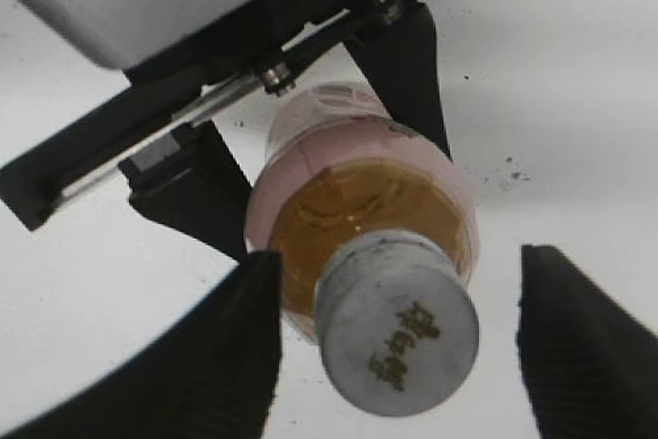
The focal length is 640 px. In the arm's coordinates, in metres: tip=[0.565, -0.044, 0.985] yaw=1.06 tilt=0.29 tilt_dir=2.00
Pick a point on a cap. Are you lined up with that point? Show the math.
Cap: at (398, 327)
Going straight down, the gripper lands at: (405, 298)
Offset right in the image ≈ -0.004 m
Offset up in the image ≈ 0.001 m
Image right, in the arm's axes = (cos(yaw), sin(yaw)) = (cos(1.06), sin(1.06)) = (0.489, 0.872)
Image up, in the arm's axes = (-sin(yaw), cos(yaw)) = (-0.872, 0.489)
Move = offset right × image right + offset up × image up = -0.004 × (0.489, 0.872) + 0.001 × (-0.872, 0.489) = (-0.003, -0.003) m
Goal = tip + move = (0.565, -0.044) + (-0.003, -0.003) = (0.562, -0.047) m
Distance to move = √((-0.003)² + (-0.003)²) = 0.004 m
Lined up (within 0.02 m)? 0.004 < 0.02, so yes
